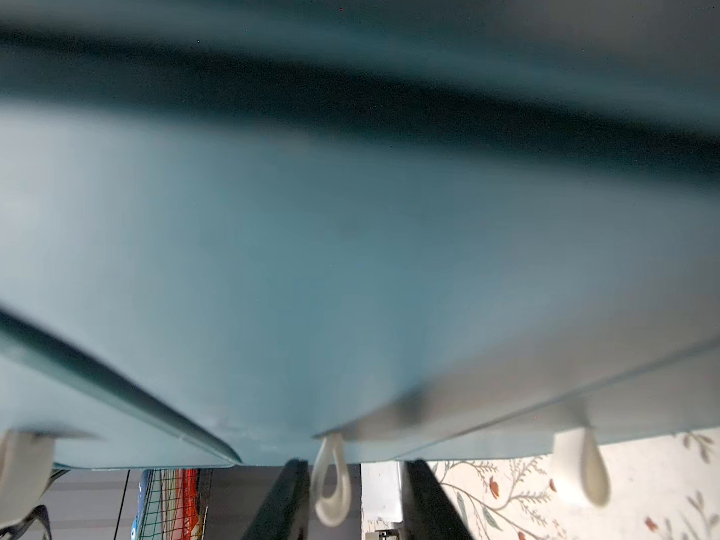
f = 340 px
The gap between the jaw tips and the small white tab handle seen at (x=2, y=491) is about 8.6 centimetres.
